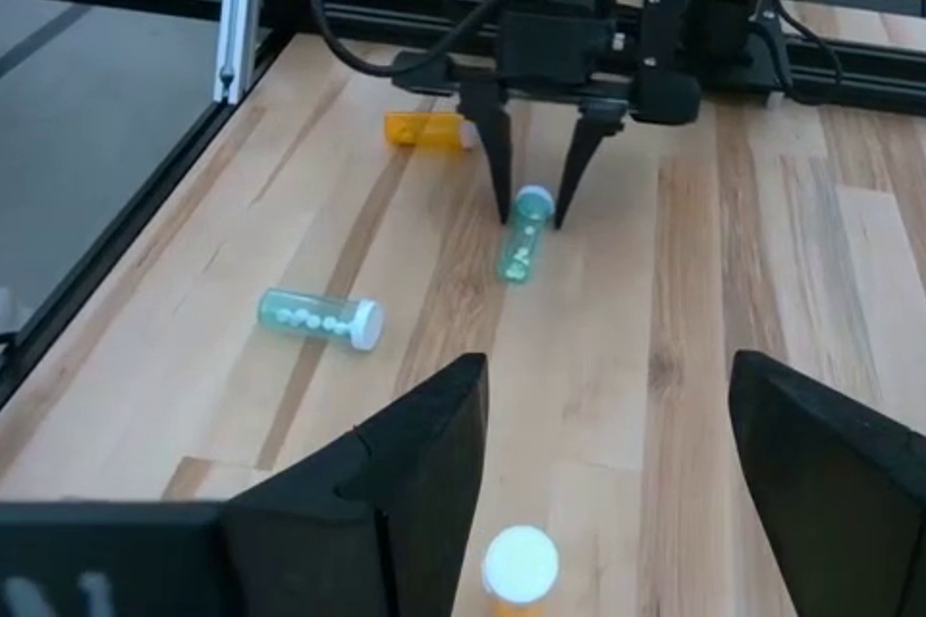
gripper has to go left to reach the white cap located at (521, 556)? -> Yes
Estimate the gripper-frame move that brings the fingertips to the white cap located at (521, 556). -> Left: 22 mm, then down: 117 mm, then forward: 76 mm
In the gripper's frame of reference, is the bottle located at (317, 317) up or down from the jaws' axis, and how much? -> Down: 84 mm
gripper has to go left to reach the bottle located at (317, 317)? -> Yes
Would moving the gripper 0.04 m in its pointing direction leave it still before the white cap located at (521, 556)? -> Yes
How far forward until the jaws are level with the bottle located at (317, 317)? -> ~207 mm
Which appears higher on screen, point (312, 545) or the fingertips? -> The fingertips
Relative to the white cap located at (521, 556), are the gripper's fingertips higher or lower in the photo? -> Higher
